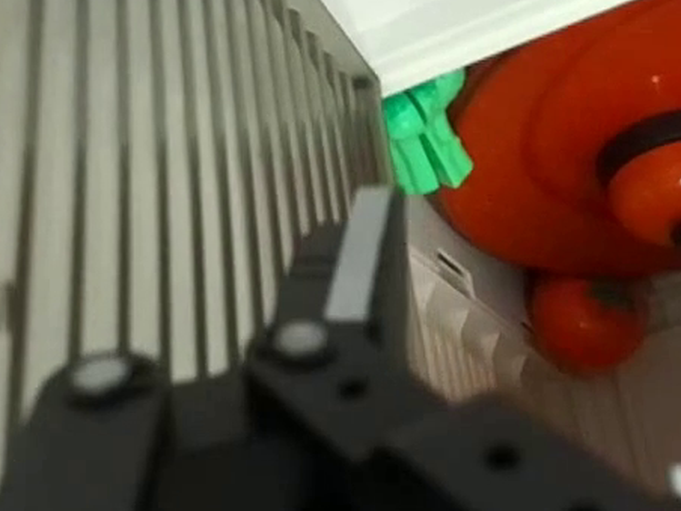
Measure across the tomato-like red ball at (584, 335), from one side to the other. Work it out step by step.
Physical size ≈ 4.9 cm
Opposite edges: (579, 375), (592, 281)
Size in the image = √((592 − 579)² + (375 − 281)²) = 95 px
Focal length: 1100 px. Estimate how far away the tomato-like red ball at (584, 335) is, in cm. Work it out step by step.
Distance = focal length × physical size / size in the image = 1100 × 4.9 / 95 = 56.7 cm
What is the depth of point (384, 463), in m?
0.095
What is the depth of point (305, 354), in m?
0.112
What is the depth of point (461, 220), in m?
0.492
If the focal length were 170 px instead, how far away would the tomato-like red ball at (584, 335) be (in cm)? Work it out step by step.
Distance = focal length × physical size / size in the image = 170 × 4.9 / 95 = 8.8 cm
